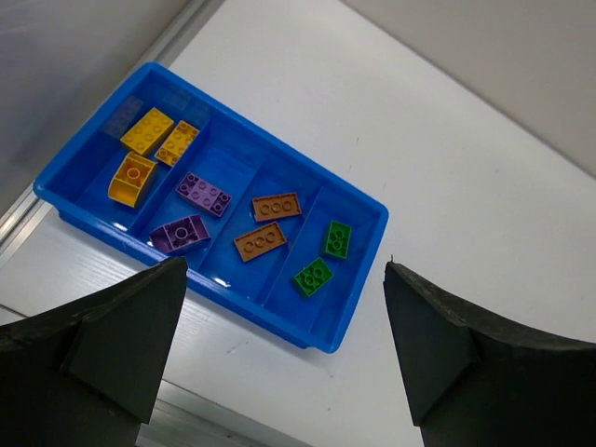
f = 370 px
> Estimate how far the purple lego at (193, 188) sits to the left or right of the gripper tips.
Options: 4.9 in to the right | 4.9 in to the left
4.9 in to the left
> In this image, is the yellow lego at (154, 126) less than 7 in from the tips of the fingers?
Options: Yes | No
No
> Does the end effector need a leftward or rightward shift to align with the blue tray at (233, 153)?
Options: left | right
left
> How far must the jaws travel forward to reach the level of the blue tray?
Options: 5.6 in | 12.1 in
12.1 in
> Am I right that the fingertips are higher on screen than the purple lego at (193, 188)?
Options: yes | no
no
